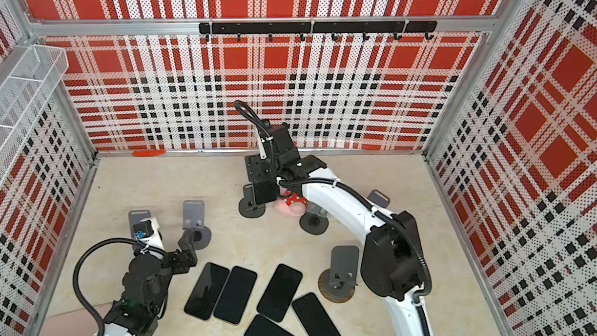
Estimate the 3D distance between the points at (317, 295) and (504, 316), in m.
0.491
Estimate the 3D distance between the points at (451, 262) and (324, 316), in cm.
40.2
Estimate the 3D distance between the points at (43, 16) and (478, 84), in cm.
118.9
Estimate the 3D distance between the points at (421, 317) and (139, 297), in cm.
49.3
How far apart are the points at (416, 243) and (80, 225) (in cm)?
90.5
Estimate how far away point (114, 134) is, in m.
1.225
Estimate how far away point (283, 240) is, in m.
1.022
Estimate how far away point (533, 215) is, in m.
0.827
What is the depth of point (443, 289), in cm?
91.9
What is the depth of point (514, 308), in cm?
89.4
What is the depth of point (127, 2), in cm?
88.2
